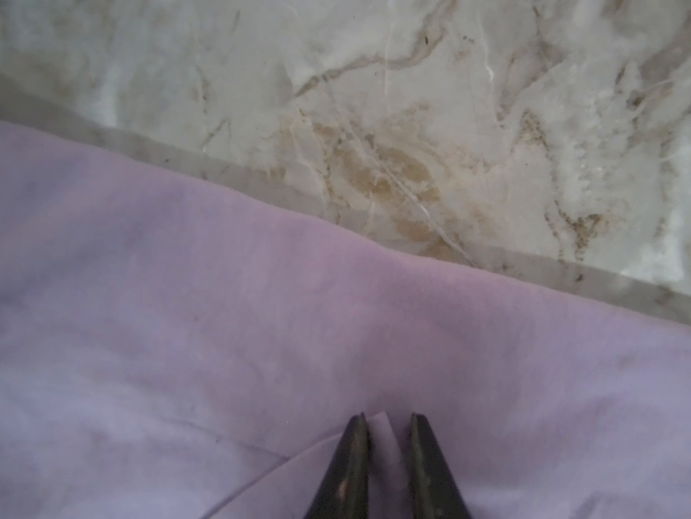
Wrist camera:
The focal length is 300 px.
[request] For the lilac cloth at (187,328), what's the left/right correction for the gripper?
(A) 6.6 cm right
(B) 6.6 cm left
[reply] (B)
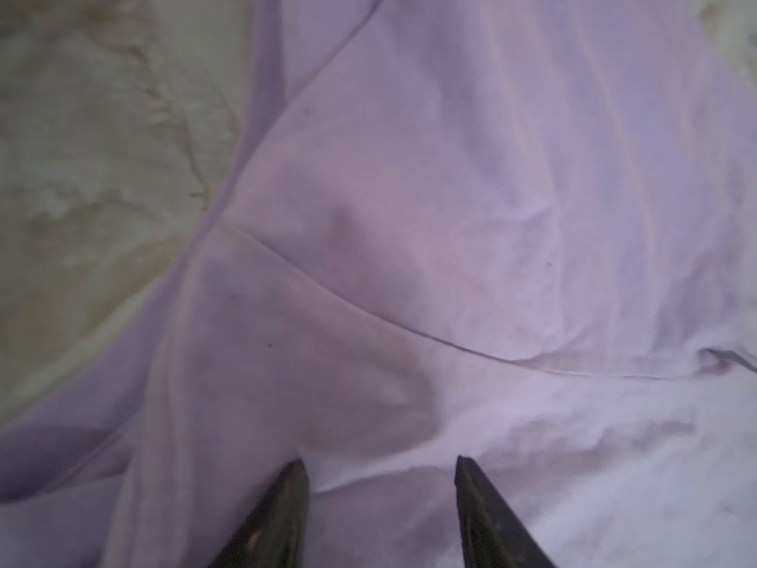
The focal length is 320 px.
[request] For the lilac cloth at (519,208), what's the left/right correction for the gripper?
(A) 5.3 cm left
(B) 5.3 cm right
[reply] (B)
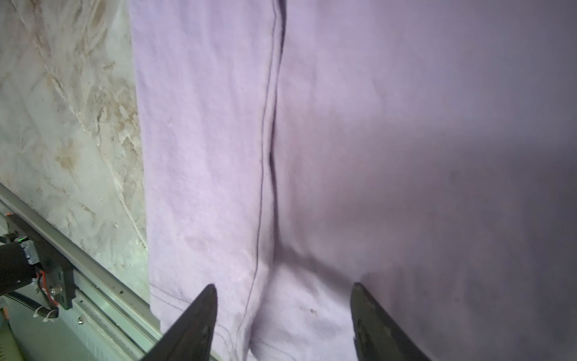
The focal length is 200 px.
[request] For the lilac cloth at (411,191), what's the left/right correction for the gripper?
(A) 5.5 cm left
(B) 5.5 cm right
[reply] (B)
